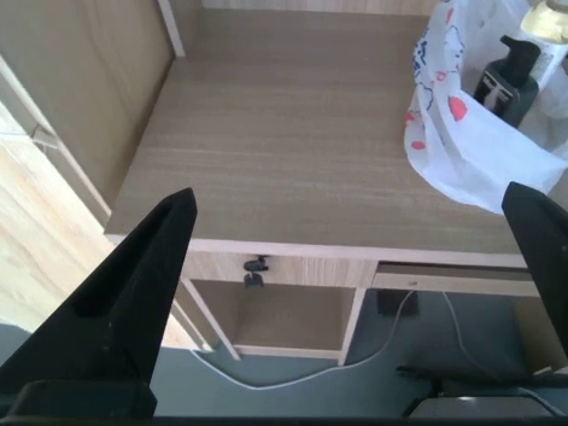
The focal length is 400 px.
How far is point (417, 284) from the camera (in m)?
0.553
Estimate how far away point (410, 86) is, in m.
0.591
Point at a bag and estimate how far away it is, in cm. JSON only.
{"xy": [473, 155], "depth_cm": 43.1}
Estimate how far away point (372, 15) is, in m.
0.694
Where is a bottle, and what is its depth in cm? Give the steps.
Location: (508, 87)
Edge pixels: (488, 65), (539, 93)
Size in pixels = √((539 − 488)² + (93 − 65)²) = 58 px
Real size ≈ 6.5 cm
Depth = focal length × real size / size in pixels = 400 × 6.5 / 58 = 44.8 cm
